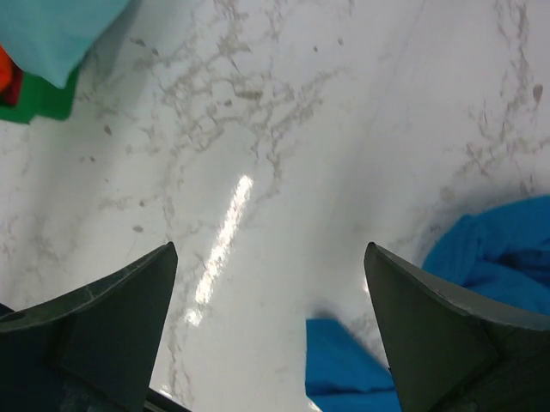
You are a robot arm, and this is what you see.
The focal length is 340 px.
The forward offset of the green basket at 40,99 from the gripper's fingertips along the gripper's axis is 18.7 cm.
To reach the blue cloth at 46,34, the hand has to go left.
Projected onto the approach axis, the distance from the fingertips to the blue cloth at 46,34 comes to 16.6 cm.
To center on the green basket, the arm must translate left.
